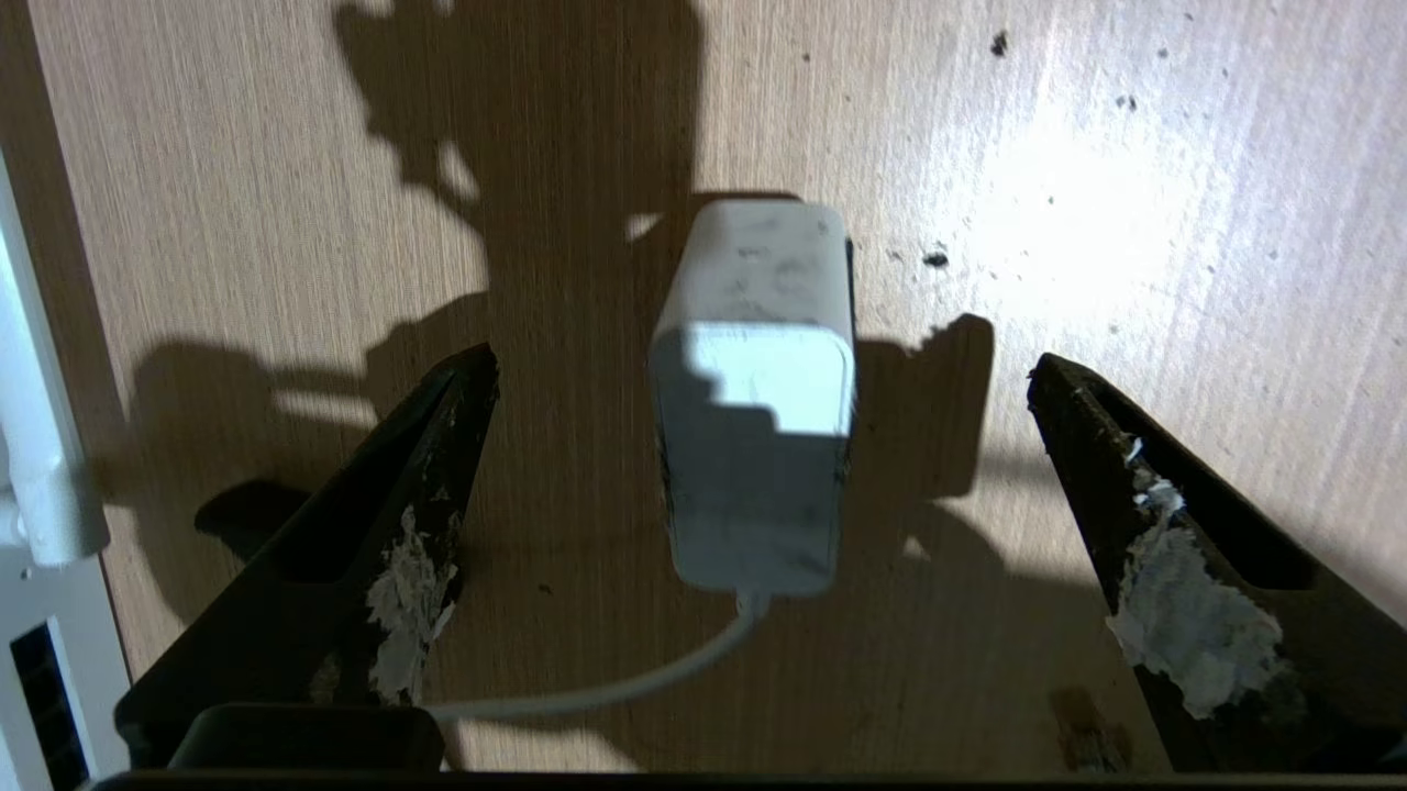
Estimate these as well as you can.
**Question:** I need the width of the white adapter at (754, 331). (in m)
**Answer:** 0.031 m

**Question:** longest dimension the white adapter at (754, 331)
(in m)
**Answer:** 0.074 m

